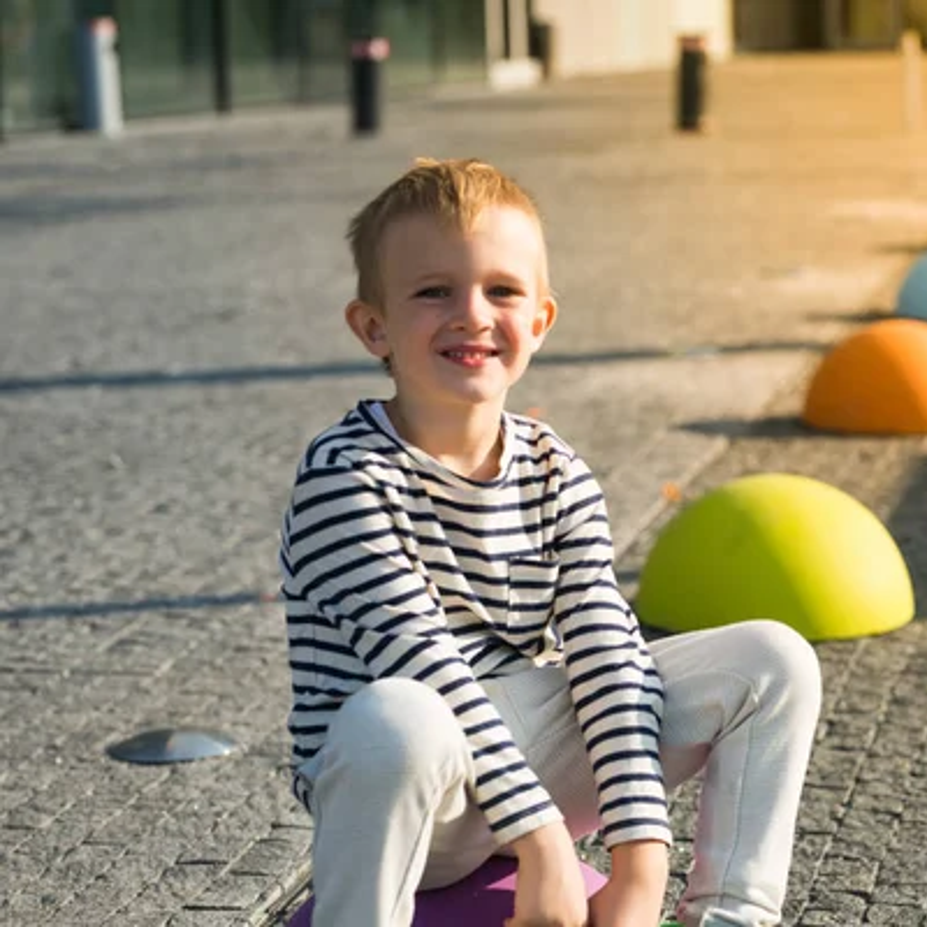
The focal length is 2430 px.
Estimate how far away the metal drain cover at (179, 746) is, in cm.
498.8
